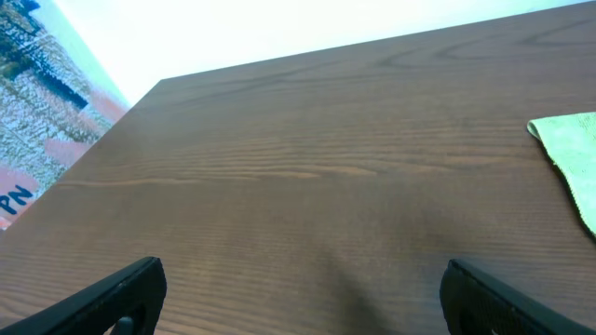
Q: Side offset from my fingertips to the cloth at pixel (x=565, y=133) in inches? Positive means left.
A: -10
